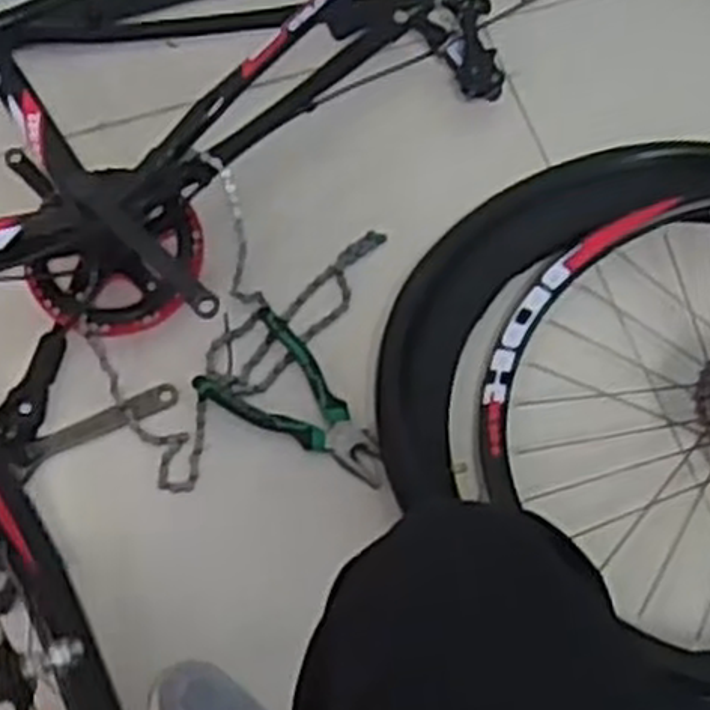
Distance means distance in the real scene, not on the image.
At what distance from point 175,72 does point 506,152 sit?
1.118ft

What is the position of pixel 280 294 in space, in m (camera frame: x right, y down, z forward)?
(-0.068, -0.056, 1.035)

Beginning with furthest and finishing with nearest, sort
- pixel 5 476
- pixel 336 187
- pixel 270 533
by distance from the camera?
pixel 336 187 → pixel 270 533 → pixel 5 476

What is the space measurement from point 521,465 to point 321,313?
0.23 metres

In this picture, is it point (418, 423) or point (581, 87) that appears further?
point (581, 87)

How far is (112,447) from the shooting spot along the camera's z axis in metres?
0.98

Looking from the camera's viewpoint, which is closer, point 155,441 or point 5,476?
point 5,476

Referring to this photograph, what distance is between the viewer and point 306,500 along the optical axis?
96.4 cm

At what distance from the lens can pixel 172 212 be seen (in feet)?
3.34

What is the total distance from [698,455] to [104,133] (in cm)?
62.2

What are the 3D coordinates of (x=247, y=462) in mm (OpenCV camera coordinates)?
(-94, 94, 981)

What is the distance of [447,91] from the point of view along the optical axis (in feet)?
3.62

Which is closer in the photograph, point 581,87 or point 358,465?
point 358,465

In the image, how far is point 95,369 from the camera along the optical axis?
3.281ft

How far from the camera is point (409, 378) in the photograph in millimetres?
977

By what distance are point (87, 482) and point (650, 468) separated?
0.47m

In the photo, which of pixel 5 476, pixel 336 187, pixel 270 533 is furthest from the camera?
pixel 336 187

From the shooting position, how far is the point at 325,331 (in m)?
1.03

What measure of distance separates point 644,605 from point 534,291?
29.3 centimetres

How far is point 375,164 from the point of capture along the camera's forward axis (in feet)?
3.54

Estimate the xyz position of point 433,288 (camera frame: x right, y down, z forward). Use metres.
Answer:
(0.070, -0.059, 1.009)

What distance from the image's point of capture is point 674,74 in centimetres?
113.9

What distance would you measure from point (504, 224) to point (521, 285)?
0.06 m
